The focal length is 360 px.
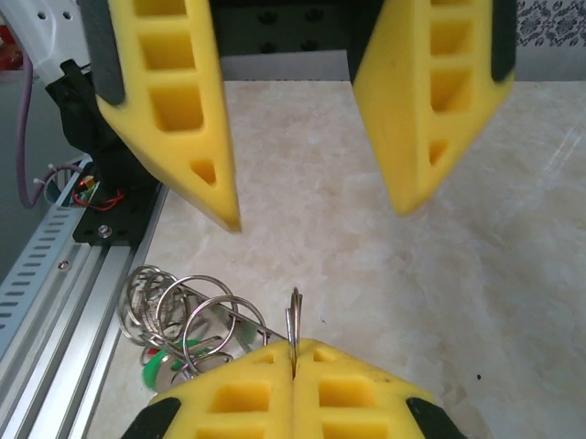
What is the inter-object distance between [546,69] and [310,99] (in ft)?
1.452

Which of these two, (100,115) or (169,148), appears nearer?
(169,148)

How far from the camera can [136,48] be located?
0.075 meters

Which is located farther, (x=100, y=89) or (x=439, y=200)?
(x=439, y=200)

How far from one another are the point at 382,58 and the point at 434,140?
3.3cm

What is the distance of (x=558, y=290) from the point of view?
33.6 cm

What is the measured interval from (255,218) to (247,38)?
0.280 metres

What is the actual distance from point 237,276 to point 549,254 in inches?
12.49

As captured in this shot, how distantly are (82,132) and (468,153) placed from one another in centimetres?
45.2

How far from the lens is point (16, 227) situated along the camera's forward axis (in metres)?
0.396

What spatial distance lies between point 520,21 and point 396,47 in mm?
679

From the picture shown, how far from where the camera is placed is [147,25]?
0.074 m

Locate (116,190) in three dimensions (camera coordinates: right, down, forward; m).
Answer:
(-0.200, -0.037, 0.406)

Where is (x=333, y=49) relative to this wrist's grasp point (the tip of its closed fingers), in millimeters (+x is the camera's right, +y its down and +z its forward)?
(15, -102, 45)

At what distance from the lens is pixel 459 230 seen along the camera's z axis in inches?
15.19

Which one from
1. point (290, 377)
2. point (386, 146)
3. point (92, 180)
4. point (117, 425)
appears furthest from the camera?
point (92, 180)

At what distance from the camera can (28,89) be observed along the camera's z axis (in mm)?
311

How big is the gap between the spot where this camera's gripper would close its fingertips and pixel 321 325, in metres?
0.230

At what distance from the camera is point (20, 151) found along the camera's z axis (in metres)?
0.324

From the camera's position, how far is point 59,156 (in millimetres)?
483

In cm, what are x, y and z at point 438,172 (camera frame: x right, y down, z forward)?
(3.5, -1.2, 8.6)

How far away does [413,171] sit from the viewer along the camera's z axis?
87 mm

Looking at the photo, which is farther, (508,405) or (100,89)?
(508,405)

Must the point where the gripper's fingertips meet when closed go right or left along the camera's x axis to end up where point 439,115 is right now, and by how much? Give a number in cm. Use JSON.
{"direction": "right", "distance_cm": 3.4}

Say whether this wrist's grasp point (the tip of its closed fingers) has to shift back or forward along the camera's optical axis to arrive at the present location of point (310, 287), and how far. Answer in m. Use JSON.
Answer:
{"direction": "forward", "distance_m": 0.247}

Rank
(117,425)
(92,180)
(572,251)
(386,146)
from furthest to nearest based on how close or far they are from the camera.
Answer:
1. (92,180)
2. (572,251)
3. (117,425)
4. (386,146)

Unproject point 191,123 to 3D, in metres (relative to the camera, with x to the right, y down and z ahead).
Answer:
(-0.025, -0.025, 0.088)
